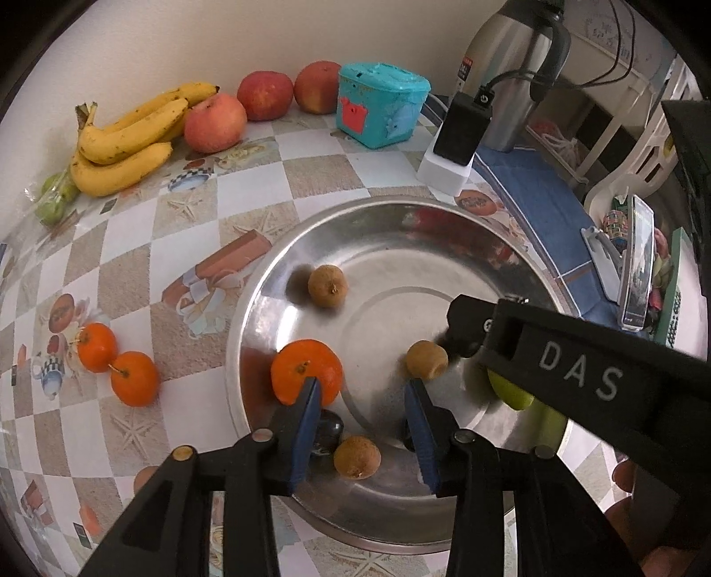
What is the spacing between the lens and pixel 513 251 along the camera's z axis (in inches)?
7.35

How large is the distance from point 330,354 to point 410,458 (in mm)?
83

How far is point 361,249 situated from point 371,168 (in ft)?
0.364

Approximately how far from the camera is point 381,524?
11.5 cm

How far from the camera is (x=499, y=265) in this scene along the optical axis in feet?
0.645

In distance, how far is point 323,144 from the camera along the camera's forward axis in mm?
253

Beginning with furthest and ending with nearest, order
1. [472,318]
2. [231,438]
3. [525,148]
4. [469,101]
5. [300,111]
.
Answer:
[525,148] → [300,111] → [469,101] → [231,438] → [472,318]

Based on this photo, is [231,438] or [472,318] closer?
[472,318]

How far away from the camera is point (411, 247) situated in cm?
20.4

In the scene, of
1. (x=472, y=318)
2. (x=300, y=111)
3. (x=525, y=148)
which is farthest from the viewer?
(x=525, y=148)

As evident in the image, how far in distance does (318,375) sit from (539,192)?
362 mm

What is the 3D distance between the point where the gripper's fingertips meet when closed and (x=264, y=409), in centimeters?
5.4

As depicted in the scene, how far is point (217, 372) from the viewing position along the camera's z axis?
15.5 centimetres

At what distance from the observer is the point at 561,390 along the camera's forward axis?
0.039 meters

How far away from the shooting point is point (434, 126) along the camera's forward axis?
0.308 meters

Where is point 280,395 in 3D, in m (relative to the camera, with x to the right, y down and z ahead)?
(-0.042, 0.043, 0.133)

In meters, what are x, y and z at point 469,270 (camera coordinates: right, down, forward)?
(0.088, -0.034, 0.206)

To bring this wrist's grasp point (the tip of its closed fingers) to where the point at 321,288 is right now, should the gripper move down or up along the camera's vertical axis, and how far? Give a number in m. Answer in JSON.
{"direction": "up", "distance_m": 0.049}

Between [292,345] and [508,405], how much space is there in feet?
0.470

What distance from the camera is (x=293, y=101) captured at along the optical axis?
297 mm

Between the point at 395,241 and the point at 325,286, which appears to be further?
the point at 395,241

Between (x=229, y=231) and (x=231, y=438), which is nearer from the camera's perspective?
(x=231, y=438)

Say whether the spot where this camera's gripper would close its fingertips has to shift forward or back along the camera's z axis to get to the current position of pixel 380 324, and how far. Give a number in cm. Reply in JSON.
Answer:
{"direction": "forward", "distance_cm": 5.2}

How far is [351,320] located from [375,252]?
5.5cm

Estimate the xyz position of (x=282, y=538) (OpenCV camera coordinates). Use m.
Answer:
(-0.047, 0.138, 0.118)

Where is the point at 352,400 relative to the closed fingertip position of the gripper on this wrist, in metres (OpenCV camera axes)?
(-0.005, 0.019, 0.030)
